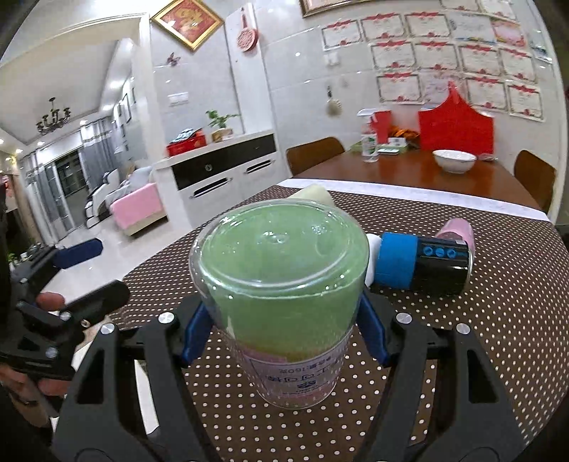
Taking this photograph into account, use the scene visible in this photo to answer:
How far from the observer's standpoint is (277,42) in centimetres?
125.9

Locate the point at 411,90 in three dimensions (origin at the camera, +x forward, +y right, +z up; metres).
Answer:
(0.935, 0.719, 0.737)

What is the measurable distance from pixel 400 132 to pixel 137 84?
189.1 centimetres

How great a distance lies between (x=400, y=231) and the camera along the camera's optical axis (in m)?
0.351

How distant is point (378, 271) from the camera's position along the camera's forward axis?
8.85 inches

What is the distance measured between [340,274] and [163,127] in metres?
1.633

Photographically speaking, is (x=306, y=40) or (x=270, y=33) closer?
(x=306, y=40)

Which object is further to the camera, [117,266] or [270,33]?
[117,266]

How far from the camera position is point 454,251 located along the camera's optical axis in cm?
18.3

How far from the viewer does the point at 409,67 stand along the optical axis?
87.0cm

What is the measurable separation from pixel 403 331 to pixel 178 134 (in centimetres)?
168.5

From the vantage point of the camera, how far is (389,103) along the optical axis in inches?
41.71

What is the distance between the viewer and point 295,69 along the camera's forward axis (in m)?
1.310

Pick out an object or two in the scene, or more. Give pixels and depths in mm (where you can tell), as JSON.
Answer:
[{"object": "pink cup", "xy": [456, 229], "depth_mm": 223}, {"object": "clear plastic cup", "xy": [285, 302]}, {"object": "dotted brown tablecloth", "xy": [503, 343]}]

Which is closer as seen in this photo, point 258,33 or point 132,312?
point 132,312

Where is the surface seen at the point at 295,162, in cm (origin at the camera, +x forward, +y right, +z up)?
(94.3, 4.5, 25.3)

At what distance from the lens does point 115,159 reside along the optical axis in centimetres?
385.5

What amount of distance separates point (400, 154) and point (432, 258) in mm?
841
